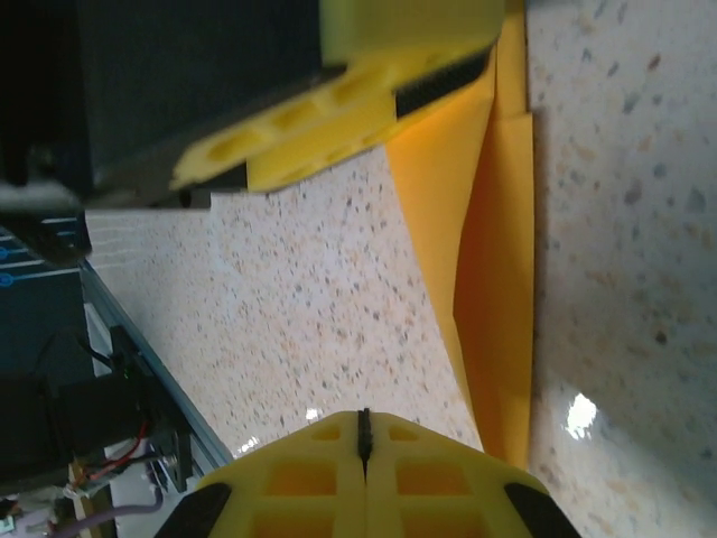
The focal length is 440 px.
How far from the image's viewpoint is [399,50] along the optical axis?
6.1 centimetres

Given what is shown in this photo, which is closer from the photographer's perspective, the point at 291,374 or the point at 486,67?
the point at 486,67

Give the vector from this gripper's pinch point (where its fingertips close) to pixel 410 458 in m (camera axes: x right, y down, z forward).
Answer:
(0.007, -0.005, -0.023)

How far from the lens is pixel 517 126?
3.75 inches

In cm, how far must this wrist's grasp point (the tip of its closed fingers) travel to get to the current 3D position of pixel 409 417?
5.1

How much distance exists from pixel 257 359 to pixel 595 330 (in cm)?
16.6

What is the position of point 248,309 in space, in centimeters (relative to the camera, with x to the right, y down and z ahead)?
(-5.6, 1.8, 21.8)

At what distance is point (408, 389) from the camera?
0.138 m

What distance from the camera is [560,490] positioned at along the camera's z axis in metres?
0.104

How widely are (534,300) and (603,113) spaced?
0.135 ft

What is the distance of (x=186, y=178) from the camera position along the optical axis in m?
0.073

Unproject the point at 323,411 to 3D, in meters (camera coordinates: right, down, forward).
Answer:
(-0.015, 0.057, 0.180)

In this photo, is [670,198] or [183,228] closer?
[670,198]

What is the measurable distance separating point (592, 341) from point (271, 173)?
0.266 ft

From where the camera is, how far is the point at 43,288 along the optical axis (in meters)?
0.602

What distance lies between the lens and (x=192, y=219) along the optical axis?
0.838 ft

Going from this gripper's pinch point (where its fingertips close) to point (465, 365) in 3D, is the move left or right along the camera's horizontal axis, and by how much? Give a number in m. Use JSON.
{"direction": "right", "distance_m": 0.026}

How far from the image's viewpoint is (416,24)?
0.061 m

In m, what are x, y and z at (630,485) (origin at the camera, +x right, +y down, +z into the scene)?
(0.057, 0.045, 0.091)

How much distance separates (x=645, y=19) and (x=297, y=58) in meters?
0.064

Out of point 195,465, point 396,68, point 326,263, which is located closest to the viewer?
point 396,68

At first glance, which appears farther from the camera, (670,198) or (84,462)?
(84,462)

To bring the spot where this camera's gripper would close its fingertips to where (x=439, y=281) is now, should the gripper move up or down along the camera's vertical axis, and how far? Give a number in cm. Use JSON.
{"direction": "up", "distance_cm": 3.2}

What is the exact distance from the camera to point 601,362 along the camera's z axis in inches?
3.60

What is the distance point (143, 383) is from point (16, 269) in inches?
13.48

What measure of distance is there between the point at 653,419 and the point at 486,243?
0.050m

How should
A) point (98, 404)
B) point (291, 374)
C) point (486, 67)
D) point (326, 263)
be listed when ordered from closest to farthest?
point (486, 67), point (326, 263), point (291, 374), point (98, 404)
